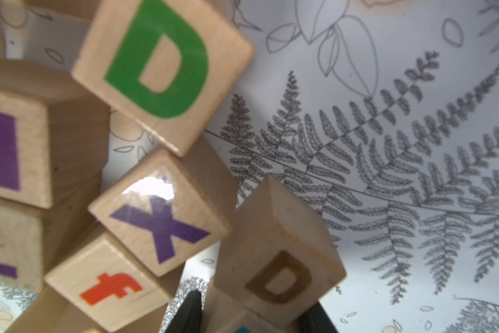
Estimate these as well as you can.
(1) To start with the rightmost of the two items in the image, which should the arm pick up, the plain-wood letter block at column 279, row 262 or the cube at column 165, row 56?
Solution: the plain-wood letter block
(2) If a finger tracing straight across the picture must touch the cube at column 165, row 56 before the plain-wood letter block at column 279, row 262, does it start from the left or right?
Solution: left
